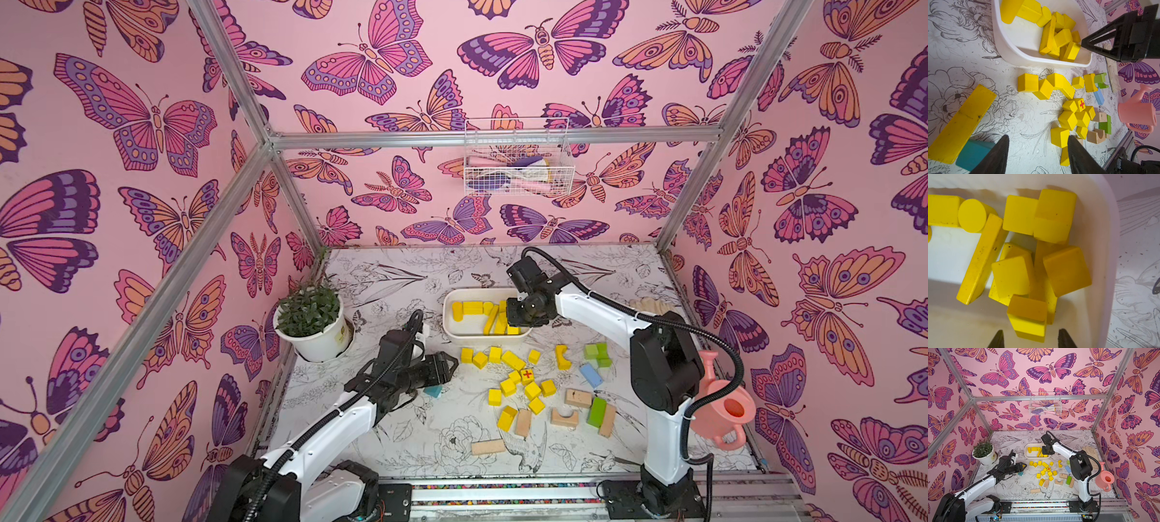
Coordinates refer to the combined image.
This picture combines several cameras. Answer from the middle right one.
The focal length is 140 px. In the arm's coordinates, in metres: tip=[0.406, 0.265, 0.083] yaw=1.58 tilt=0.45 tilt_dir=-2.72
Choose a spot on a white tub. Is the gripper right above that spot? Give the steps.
White tub: at (1110, 243)
Where the gripper would land: (1034, 328)
Error right in the image ≈ 0.048 m
Error up in the image ≈ 0.060 m
Image right, in the arm's axes = (cos(yaw), sin(yaw)) = (cos(1.58), sin(1.58)) = (-0.009, 1.000)
Image up, in the arm's axes = (-sin(yaw), cos(yaw)) = (-1.000, -0.009)
Move = error right · image right + error up · image up = 0.048 · (-0.009, 1.000) + 0.060 · (-1.000, -0.009) = (-0.060, 0.047) m
New position = tip + move = (0.406, 0.265) + (-0.060, 0.047) = (0.346, 0.312) m
Distance to move = √((-0.060)² + 0.047²) = 0.076 m
Lined up (within 0.02 m)? 0.076 ≥ 0.02, so no
